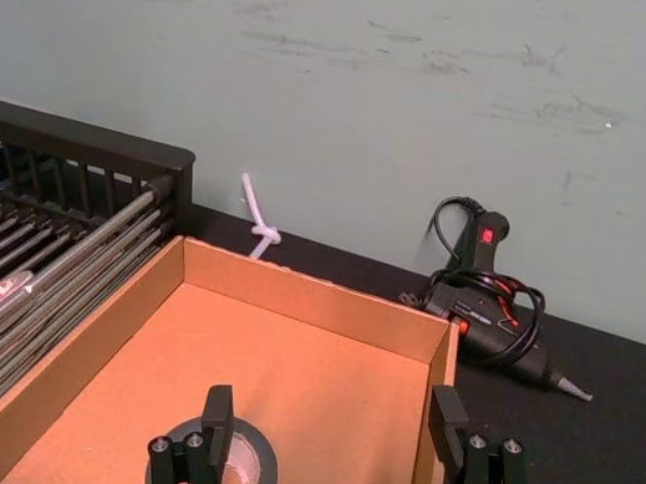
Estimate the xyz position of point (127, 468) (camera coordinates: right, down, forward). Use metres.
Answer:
(-0.098, 0.113, 0.239)

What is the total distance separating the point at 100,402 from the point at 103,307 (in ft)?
0.172

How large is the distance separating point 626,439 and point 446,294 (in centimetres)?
14.0

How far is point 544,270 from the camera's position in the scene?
0.391m

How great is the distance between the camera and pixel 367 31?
13.68 inches

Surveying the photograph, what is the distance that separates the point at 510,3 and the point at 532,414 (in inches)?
10.26

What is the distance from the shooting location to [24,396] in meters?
0.225

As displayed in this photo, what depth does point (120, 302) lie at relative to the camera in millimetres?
286

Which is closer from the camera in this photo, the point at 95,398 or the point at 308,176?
the point at 95,398

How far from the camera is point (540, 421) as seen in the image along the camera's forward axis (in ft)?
0.997

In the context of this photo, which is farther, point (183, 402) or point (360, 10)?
point (360, 10)

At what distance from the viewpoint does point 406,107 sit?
0.364 metres

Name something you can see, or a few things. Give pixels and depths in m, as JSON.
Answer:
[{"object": "brown box", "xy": [276, 365], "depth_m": 0.311}, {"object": "silver tape", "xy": [253, 463], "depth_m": 0.226}]

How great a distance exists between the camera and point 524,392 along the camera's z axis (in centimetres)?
32.2

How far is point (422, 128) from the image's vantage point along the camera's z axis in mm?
368

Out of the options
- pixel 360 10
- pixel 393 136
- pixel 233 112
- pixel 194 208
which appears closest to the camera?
pixel 360 10

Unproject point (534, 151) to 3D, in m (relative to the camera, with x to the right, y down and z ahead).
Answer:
(0.150, -0.065, 0.350)

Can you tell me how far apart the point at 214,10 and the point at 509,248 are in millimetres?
295
